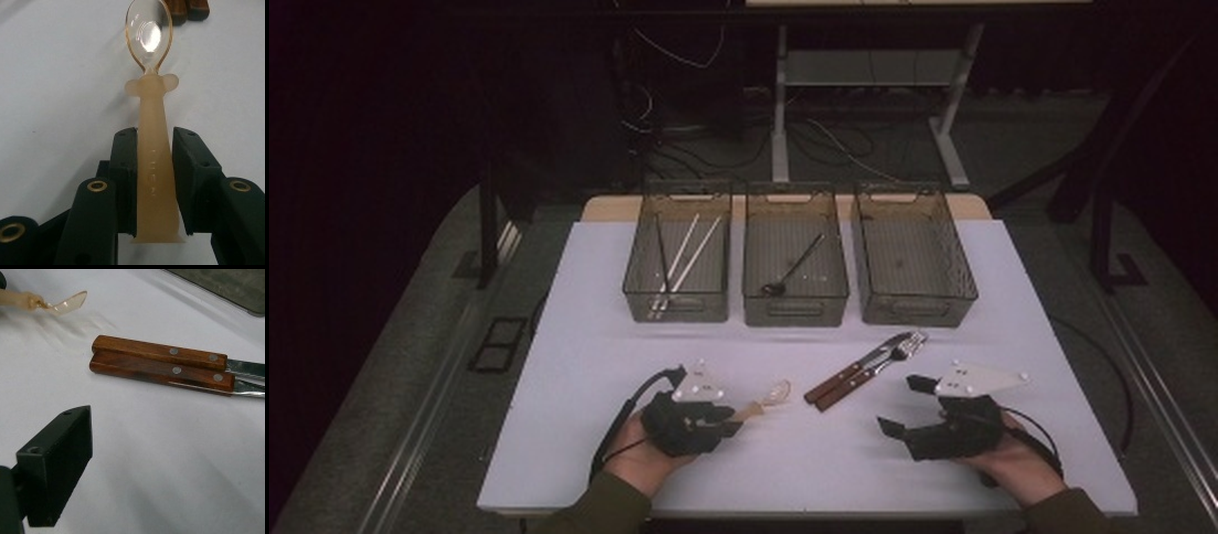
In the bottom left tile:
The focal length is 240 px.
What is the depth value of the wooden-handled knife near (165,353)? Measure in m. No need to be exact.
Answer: I'd say 0.16 meters.
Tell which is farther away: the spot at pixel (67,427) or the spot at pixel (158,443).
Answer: The more distant is the spot at pixel (158,443).
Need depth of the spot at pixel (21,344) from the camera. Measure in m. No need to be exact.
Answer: Approximately 0.21 meters.
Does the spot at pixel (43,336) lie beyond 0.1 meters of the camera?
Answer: Yes.
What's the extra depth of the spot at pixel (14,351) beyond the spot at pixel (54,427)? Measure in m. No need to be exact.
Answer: 0.13 meters farther.
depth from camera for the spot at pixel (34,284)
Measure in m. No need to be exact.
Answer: About 0.27 meters from the camera.
